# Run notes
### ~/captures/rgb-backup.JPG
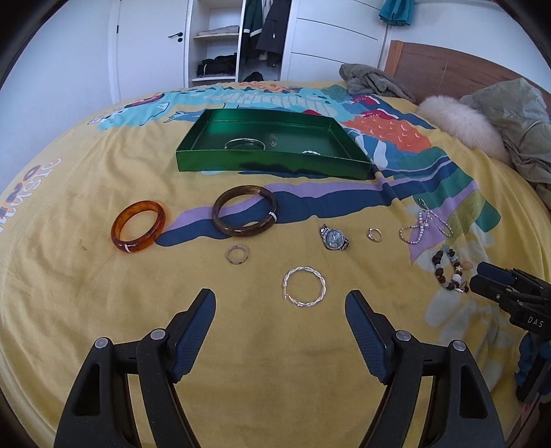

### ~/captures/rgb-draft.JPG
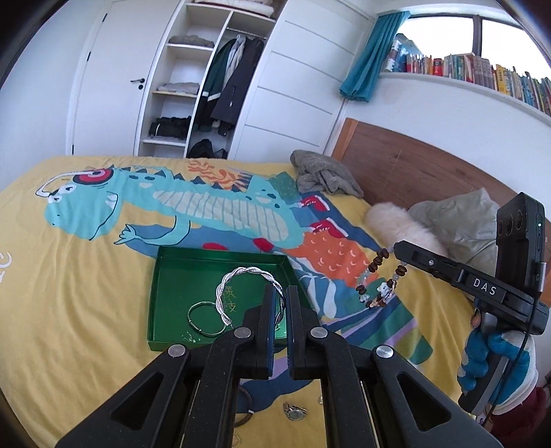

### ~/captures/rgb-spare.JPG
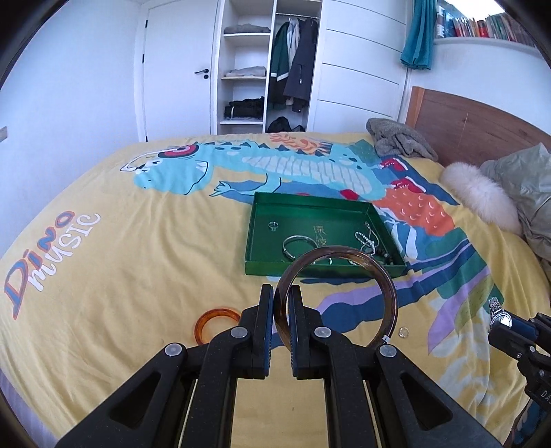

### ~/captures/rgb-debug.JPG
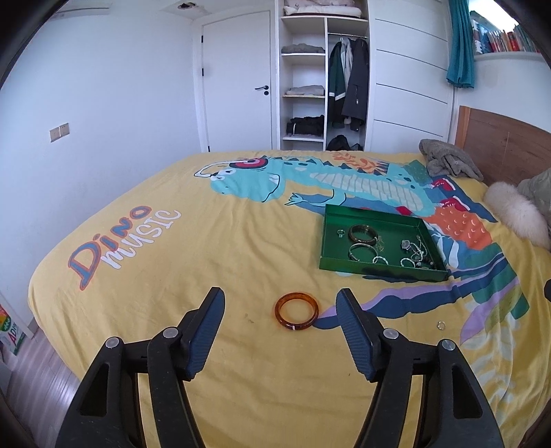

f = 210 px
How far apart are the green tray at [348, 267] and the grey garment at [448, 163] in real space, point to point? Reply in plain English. Around 80.9 cm, point to point.
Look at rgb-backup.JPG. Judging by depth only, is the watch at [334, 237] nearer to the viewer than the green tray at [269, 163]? yes
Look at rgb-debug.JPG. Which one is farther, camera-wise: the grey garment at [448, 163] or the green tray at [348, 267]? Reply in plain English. The grey garment.
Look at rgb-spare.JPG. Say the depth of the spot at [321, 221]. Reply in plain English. Roughly 48.2 cm from the viewpoint.
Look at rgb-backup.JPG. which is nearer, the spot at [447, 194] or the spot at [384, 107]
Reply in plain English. the spot at [447, 194]
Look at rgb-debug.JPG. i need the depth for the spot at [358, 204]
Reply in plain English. Roughly 63.4 cm from the viewpoint.
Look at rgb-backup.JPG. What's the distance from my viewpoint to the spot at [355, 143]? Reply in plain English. Approximately 35.3 cm.
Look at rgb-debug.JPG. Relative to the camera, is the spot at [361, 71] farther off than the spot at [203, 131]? no
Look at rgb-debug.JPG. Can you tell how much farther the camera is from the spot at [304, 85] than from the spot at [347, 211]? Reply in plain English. Around 116.8 cm deeper.
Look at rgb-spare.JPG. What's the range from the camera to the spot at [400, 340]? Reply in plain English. Approximately 27.0 cm.
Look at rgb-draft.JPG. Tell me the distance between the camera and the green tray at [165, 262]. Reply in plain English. The depth is 40.0 cm.
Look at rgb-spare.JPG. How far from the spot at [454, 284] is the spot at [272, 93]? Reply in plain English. About 162.0 cm apart.
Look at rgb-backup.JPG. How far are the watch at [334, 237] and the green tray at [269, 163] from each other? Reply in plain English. approx 14.3 cm
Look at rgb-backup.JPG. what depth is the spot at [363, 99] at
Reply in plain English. 65.7 cm, roughly.
